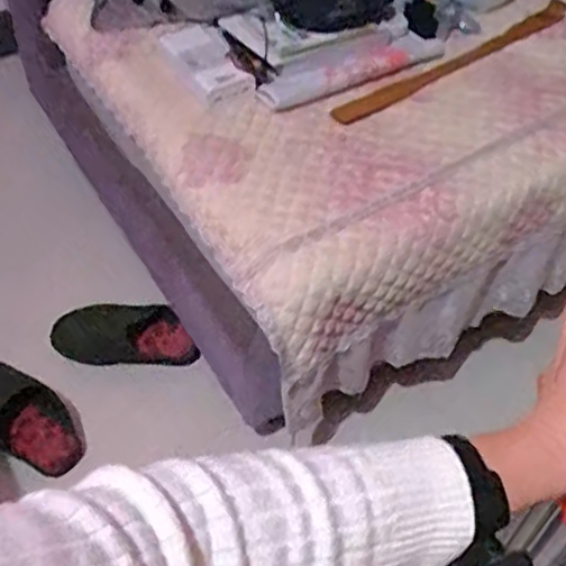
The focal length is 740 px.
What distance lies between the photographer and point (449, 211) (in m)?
0.918

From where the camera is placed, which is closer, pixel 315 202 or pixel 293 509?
pixel 293 509

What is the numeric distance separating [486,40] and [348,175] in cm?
41.6

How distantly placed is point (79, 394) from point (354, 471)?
100.5 cm

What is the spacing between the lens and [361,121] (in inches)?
40.47

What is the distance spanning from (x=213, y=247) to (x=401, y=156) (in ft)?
0.923

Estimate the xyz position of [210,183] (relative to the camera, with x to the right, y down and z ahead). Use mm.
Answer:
(-92, -126, 942)

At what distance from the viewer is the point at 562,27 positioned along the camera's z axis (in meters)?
1.189

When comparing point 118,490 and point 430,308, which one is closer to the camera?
point 118,490

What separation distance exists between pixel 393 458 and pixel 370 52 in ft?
2.854

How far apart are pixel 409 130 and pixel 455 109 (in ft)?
0.292

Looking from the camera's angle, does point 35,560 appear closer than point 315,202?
Yes

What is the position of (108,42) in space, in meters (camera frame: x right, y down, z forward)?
(-0.269, -0.371, 1.155)

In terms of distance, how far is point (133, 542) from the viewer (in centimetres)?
26.4

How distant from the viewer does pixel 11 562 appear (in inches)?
8.79

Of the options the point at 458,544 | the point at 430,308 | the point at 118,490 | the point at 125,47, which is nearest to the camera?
the point at 118,490

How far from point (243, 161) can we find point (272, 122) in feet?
0.284

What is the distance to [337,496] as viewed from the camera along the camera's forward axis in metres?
0.335

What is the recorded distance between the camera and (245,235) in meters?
0.897

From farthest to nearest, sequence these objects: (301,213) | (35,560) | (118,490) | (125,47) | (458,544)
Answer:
(125,47) > (301,213) > (458,544) > (118,490) > (35,560)

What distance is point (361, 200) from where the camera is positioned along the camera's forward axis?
912 millimetres

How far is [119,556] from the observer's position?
25.5 cm

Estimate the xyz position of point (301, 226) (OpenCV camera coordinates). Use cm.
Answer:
(2.2, -6.8, 88.7)
